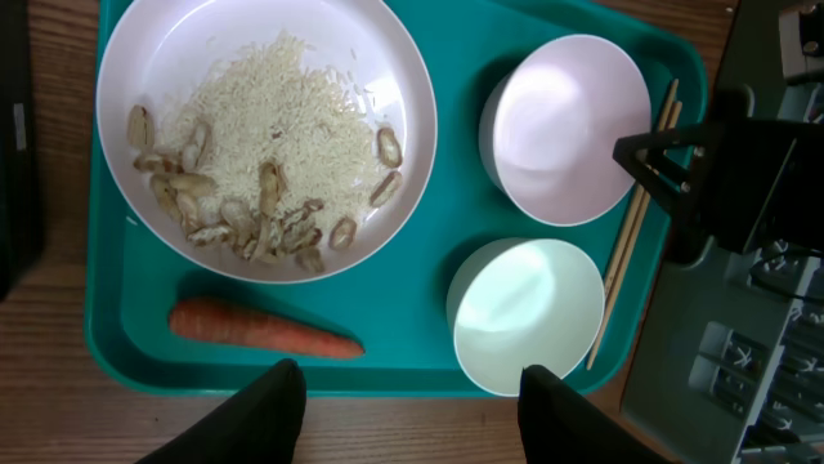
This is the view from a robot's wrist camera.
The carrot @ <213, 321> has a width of 2.2 cm.
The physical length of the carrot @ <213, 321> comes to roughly 11.6 cm.
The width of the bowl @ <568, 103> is 11.3 cm.
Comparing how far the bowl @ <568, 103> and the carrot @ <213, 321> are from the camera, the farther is the bowl.
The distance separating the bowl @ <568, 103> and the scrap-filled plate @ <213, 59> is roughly 23.3 cm.
